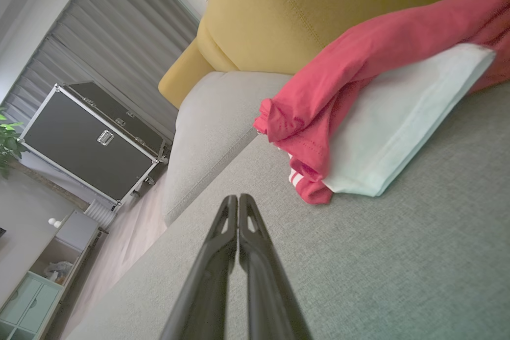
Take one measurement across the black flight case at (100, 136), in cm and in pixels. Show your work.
True size: about 105.8 cm
Endpoints: (73, 177), (122, 105)
Size in the image = sqrt((122 - 73)^2 + (177 - 105)^2) = 87 px
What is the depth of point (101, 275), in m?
2.070
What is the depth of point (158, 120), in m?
3.552
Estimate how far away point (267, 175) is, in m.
0.299
